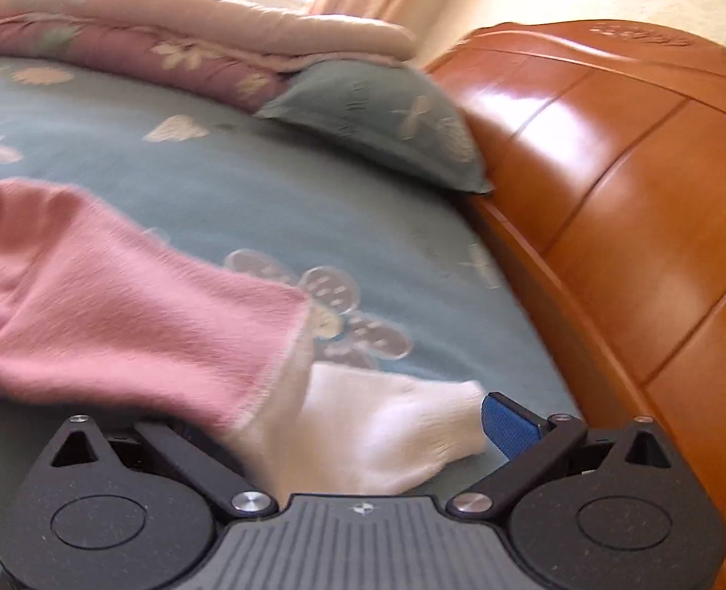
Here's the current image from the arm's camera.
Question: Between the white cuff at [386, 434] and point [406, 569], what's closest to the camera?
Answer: Point [406, 569].

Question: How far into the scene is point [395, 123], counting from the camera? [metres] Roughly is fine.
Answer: Approx. 0.63 m.

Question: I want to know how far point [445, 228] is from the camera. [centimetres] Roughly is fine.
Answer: Approx. 62 cm.

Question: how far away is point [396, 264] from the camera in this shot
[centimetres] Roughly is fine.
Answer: Approx. 42 cm.

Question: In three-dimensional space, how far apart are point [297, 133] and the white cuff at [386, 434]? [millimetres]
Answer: Approx. 627 mm.

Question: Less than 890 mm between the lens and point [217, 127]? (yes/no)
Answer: Yes.

